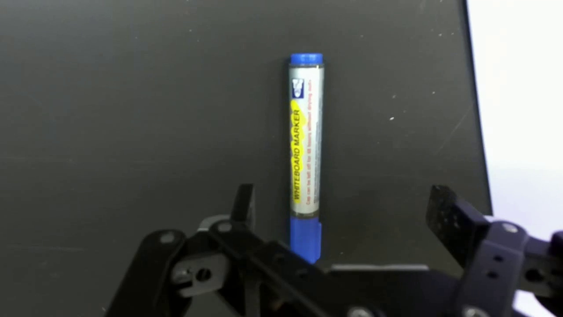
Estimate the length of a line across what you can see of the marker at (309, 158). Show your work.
Actual span: about 1.7 cm
Endpoints: (290, 158), (320, 158)
Span in the image = 320 - 290 = 30 px
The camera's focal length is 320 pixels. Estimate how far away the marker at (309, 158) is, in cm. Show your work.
Distance from the camera = focal length * actual span / span in the image = 320 * 1.7 / 30 = 18.1 cm
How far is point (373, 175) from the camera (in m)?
0.208
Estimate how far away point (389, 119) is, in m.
0.197
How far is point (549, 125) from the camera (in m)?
0.208
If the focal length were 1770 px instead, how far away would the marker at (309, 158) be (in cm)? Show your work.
Distance from the camera = focal length * actual span / span in the image = 1770 * 1.7 / 30 = 100.3 cm
